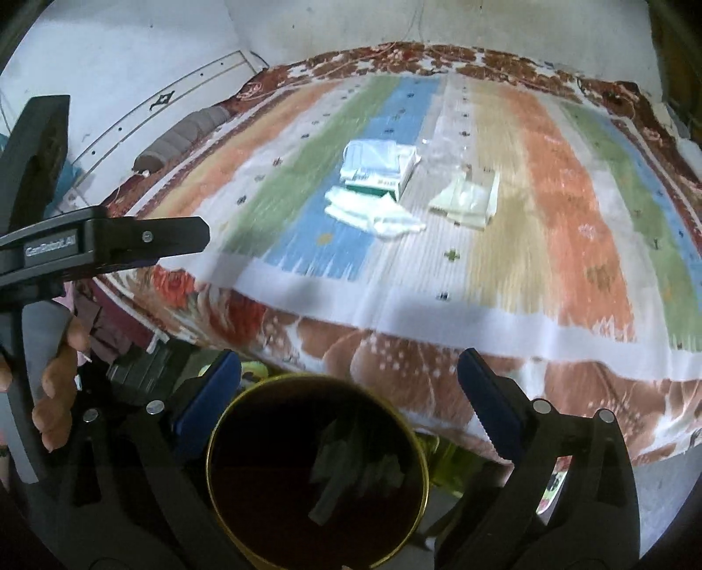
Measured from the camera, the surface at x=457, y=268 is twenty-four centimetres away.
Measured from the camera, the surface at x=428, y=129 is forty-three centimetres away.
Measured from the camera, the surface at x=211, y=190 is forty-six centimetres away.
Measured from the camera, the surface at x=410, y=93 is fifty-eight centimetres away.
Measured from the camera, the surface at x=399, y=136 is forty-three centimetres away.
